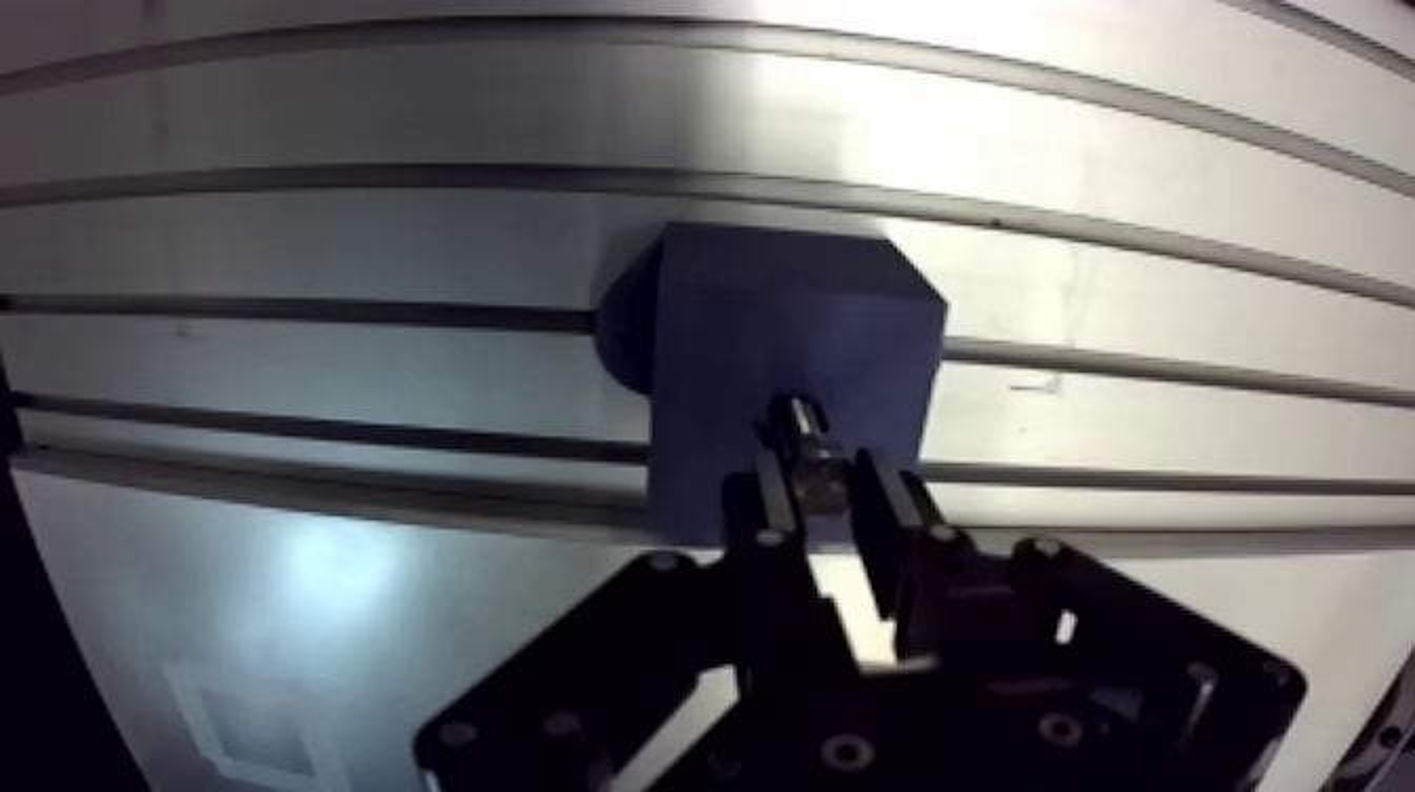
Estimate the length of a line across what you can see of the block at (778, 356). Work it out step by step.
True size ≈ 8.2 cm
Edge pixels: (647, 399), (946, 303)
Apparent size = √((946 − 647)² + (399 − 303)²) = 314 px
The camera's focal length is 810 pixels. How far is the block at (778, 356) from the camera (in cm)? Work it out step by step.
Distance from the camera = focal length × true size / apparent size = 810 × 8.2 / 314 = 21.2 cm
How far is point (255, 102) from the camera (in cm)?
24.3
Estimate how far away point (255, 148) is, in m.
0.250
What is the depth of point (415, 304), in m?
0.279
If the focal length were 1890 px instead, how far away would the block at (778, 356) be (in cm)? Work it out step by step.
Distance from the camera = focal length × true size / apparent size = 1890 × 8.2 / 314 = 49.4 cm
